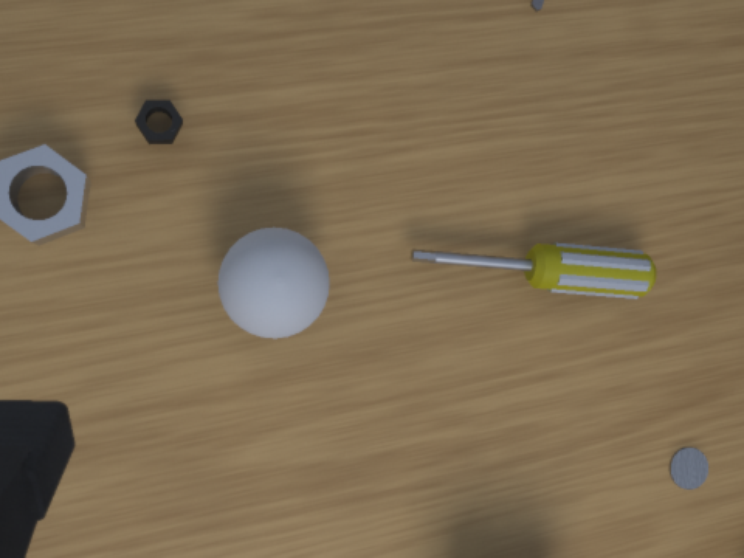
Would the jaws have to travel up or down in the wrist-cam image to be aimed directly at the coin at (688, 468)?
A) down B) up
A
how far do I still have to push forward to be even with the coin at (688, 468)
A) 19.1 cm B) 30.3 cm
A
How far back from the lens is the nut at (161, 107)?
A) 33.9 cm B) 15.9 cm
A
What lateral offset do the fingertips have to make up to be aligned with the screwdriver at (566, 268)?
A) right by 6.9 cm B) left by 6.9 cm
A
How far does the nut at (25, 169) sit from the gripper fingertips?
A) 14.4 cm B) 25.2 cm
B
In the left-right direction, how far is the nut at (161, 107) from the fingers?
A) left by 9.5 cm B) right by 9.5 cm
A
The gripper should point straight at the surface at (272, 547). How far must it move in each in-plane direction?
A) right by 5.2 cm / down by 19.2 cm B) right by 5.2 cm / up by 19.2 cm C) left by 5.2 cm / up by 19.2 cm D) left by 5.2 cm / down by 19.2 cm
D
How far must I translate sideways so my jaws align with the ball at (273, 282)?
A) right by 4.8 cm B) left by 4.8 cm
B
